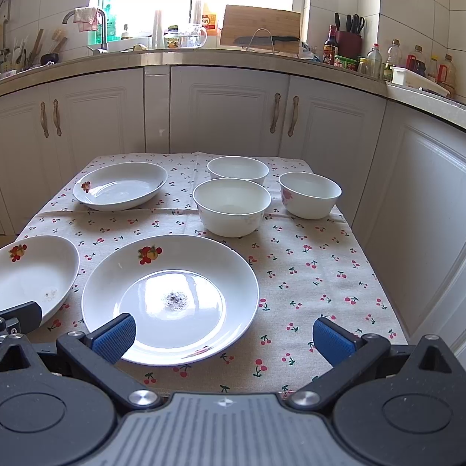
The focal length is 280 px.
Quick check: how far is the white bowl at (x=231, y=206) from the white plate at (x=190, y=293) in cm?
Roughly 18.0 centimetres
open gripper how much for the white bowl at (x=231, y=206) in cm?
Roughly 9.8 centimetres
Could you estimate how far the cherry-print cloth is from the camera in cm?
Roughly 34.5 centimetres
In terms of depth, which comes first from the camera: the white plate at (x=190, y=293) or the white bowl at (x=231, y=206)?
The white plate
